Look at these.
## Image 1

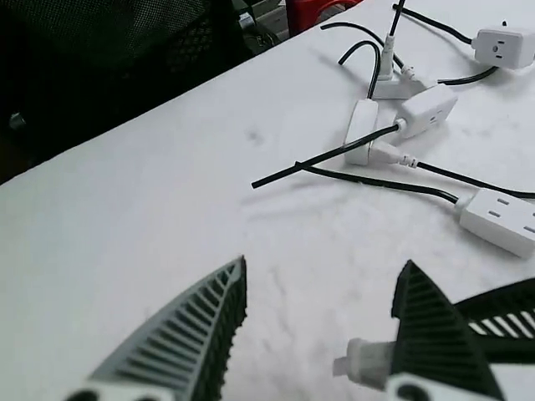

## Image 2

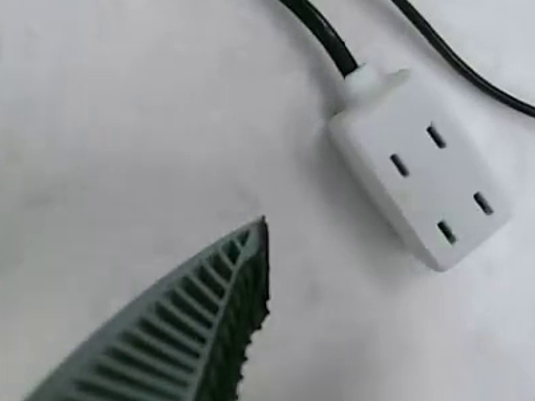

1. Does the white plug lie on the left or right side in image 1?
right
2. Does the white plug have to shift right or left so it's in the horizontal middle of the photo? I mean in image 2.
left
